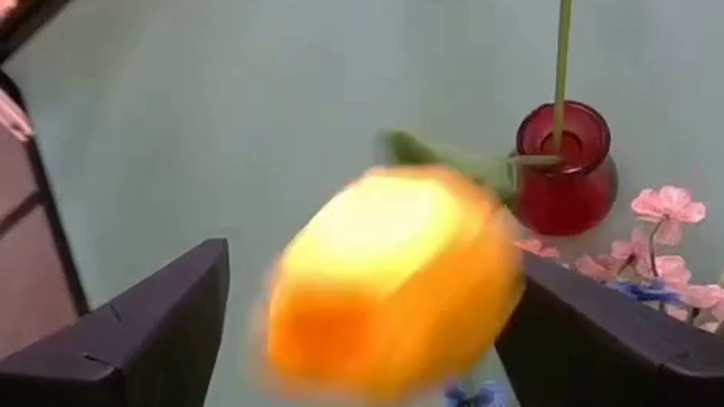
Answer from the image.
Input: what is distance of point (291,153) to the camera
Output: 43 centimetres
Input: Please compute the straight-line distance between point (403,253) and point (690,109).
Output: 34 centimetres
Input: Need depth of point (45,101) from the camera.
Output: 55 centimetres
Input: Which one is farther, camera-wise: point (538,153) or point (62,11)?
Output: Point (62,11)
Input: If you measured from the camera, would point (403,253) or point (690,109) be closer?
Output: Point (403,253)
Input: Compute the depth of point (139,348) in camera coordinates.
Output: 6 centimetres
